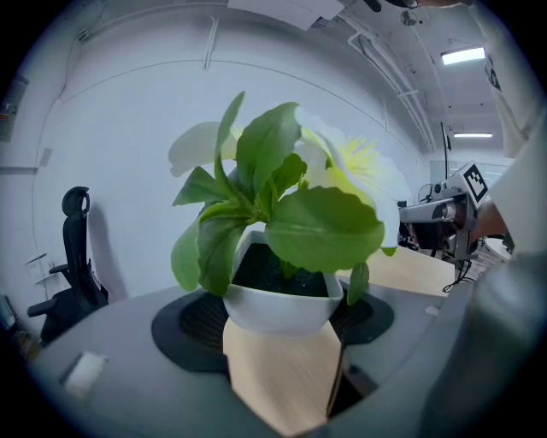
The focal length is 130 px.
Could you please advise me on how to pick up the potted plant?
Grip the pot gently, avoiding the leaves.

Please tell me the depth of the point at (173,189) as seen from the camera. Measure in mm. Return JSON.
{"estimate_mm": 684}

which is nearer, the point at (191,115) or the point at (349,132)
Return JSON.
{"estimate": "point at (191,115)"}

Give the depth of the small white pot located at (278,302) relative to the camera. Measure in mm. Return JSON.
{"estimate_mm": 52}

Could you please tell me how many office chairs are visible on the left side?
One chair

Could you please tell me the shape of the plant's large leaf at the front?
The large front leaf is a broad, rounded oval.

At what distance from the camera does the point at (365,128) appear (mm)? Return JSON.
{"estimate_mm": 1261}

